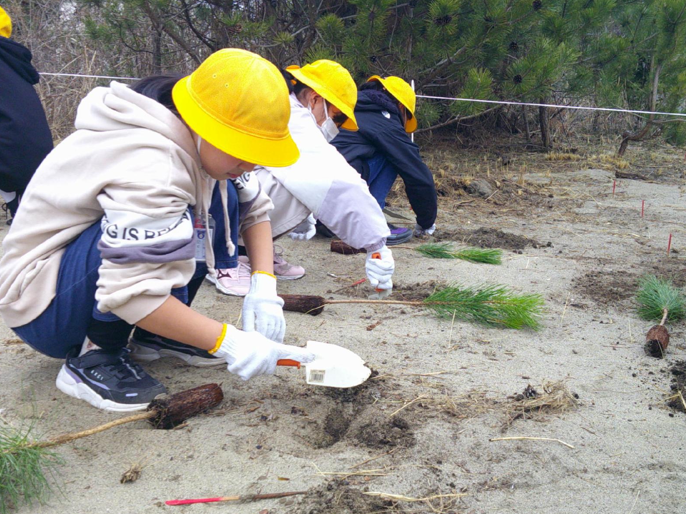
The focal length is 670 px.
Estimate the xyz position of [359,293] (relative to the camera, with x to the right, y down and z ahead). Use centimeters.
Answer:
(8, 17, 320)

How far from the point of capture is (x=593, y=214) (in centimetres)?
491

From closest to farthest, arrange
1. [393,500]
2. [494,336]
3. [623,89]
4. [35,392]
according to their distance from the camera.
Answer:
[393,500], [35,392], [494,336], [623,89]

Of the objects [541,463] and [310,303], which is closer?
[541,463]

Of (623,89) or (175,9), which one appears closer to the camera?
(175,9)

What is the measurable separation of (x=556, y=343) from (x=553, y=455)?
861mm

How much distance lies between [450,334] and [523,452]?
89 centimetres

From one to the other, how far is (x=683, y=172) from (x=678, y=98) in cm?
76

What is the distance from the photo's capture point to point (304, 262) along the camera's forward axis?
3.74m

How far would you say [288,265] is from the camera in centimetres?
349

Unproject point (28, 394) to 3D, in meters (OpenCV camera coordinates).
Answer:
(-0.98, 0.43, 2.13)

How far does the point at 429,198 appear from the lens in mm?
3892

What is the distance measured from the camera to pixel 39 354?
2.44m

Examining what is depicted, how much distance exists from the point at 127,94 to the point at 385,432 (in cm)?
118

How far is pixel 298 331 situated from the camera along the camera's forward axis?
106 inches

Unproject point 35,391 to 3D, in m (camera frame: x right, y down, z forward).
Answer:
(-0.97, 0.42, 2.16)

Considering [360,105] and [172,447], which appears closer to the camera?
[172,447]

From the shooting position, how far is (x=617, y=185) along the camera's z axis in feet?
19.6

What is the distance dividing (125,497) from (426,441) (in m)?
0.80

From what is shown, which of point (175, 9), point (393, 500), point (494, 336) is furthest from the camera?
point (175, 9)

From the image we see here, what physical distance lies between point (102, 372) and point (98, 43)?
17.0 ft

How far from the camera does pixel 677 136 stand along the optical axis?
6.77 m

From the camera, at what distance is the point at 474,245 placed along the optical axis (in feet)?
13.3
